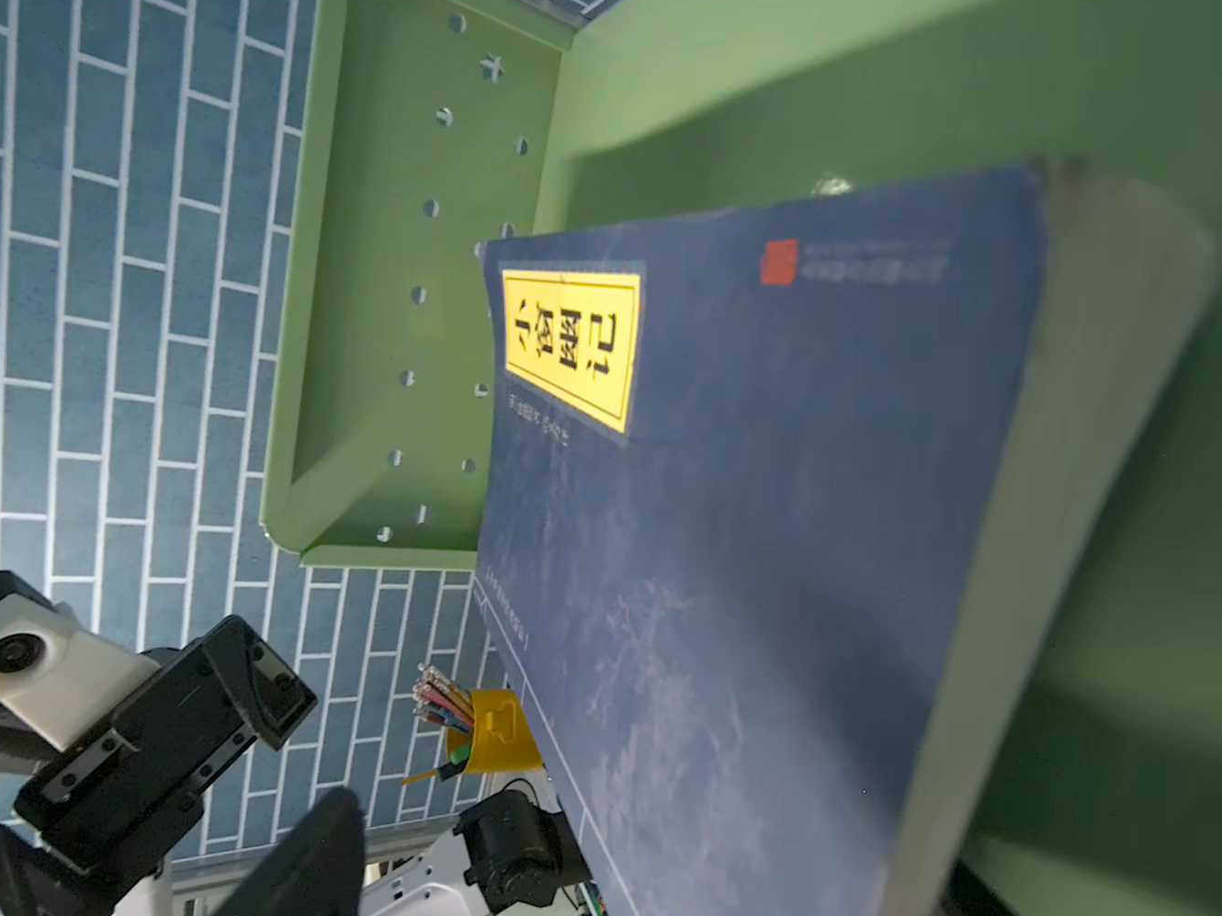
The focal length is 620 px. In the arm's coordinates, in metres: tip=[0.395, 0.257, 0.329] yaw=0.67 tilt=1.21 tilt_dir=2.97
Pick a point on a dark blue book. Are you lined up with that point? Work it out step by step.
Dark blue book: at (827, 402)
Spot straight below the gripper: (698, 802)
Error right in the image ≈ 0.042 m
Error up in the image ≈ 0.051 m
Image right, in the arm's axes = (cos(yaw), sin(yaw)) = (cos(0.67), sin(0.67)) = (0.784, 0.621)
Image up, in the arm's axes = (-sin(yaw), cos(yaw)) = (-0.621, 0.784)
Move = error right * image right + error up * image up = 0.042 * (0.784, 0.621) + 0.051 * (-0.621, 0.784) = (0.001, 0.066) m
Target = tip + move = (0.395, 0.257) + (0.001, 0.066) = (0.396, 0.323) m
Length of the move = sqrt(0.001^2 + 0.066^2) = 0.066 m
Lined up (within 0.02 m)? 0.066 >= 0.02, so no
